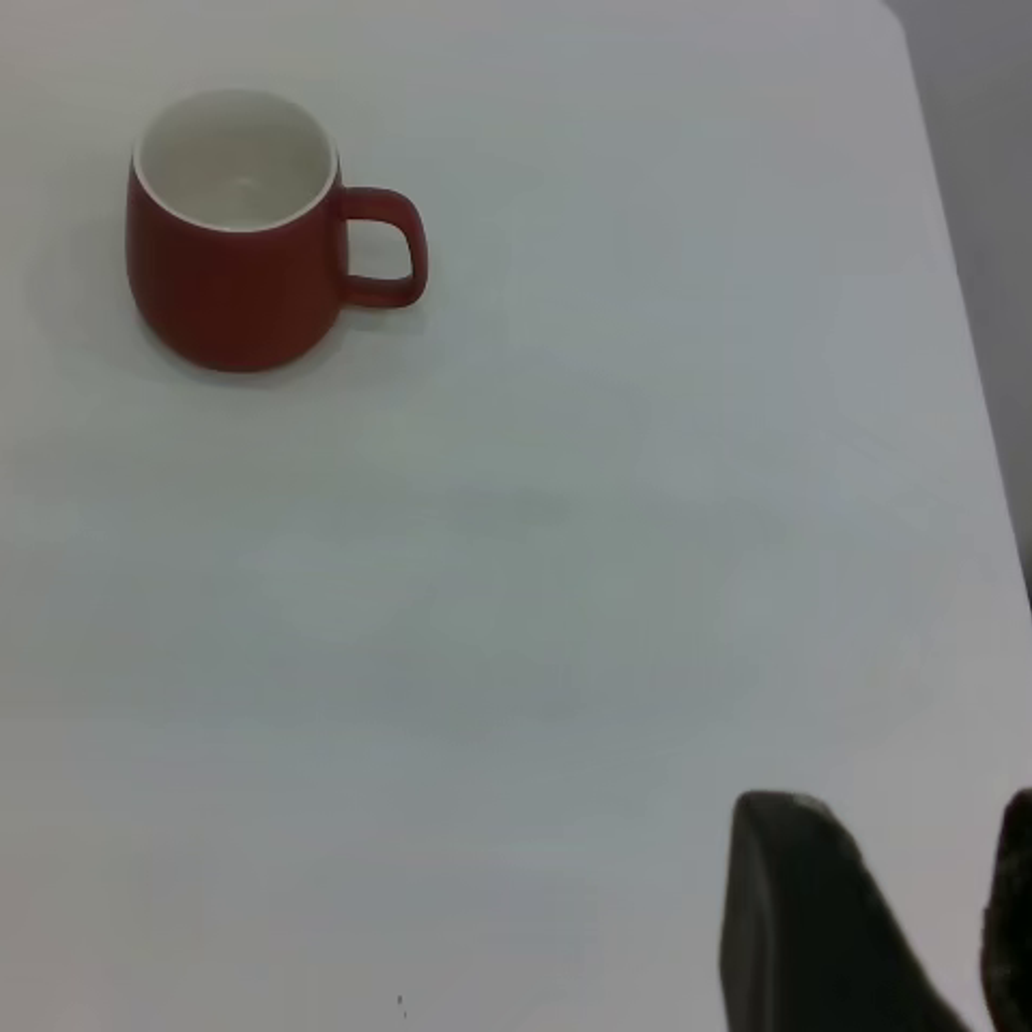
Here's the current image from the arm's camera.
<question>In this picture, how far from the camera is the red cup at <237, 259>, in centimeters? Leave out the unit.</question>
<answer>49.8</answer>
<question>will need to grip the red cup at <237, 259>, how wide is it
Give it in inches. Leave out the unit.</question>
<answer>3.9</answer>
